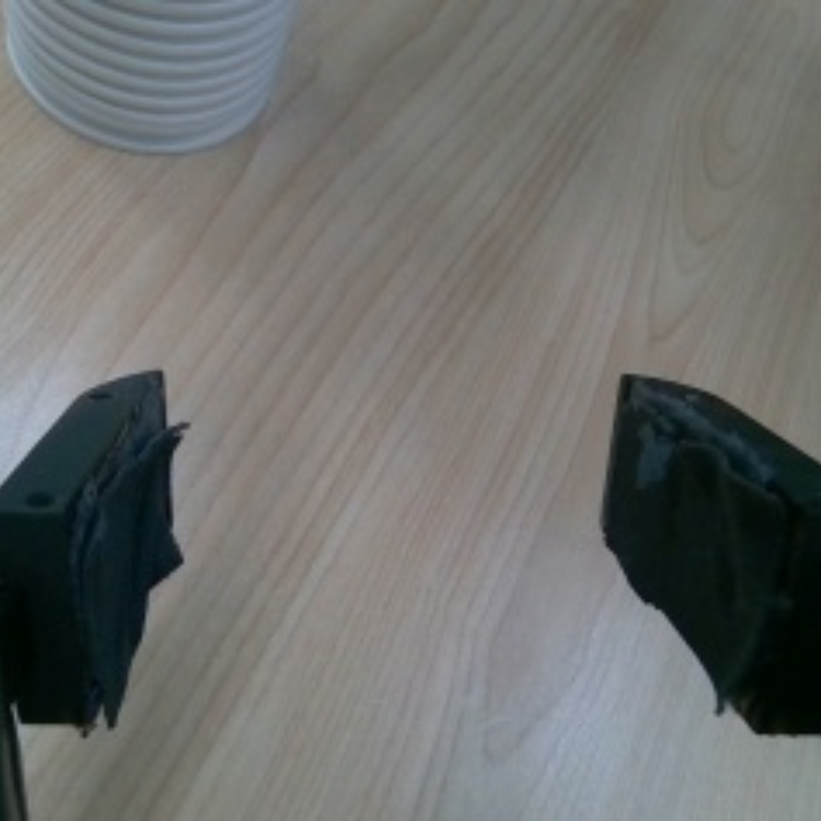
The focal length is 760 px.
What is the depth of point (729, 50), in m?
0.287
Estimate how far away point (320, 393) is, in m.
0.183
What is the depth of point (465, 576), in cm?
17.4
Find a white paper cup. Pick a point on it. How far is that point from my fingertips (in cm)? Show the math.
Where the fingertips would meet: pixel (379, 466), depth ≈ 11.4 cm
White paper cup: pixel (150, 74), depth ≈ 17.4 cm
Forward = object depth − fingertip depth = 17.4 − 11.4 = 6.0 cm
Right of the fingertips ≈ -4.8 cm
Down from the fingertips ≈ -8.7 cm
Distance = √(forward² + right² + down²) = √(6.0² + (-4.8)² + (-8.7)²) = 11.6 cm
